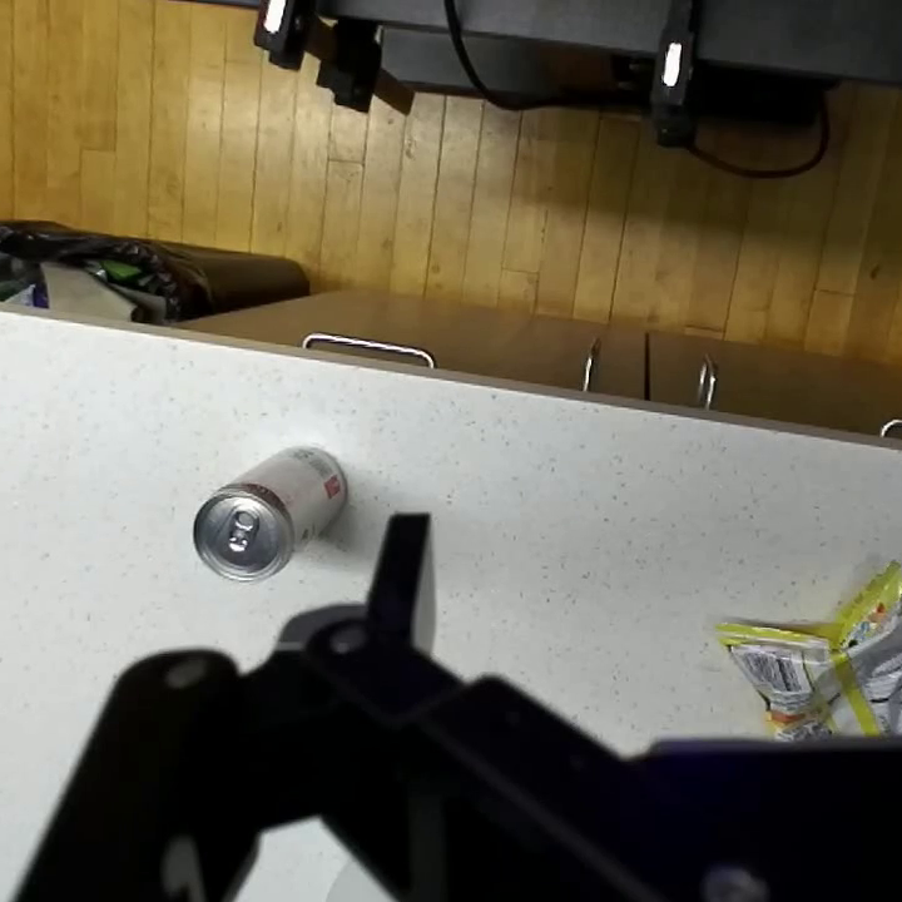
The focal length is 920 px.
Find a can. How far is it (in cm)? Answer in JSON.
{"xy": [263, 518], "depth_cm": 50.1}
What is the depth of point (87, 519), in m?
0.625
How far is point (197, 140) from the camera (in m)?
1.434
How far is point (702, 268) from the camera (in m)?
1.363
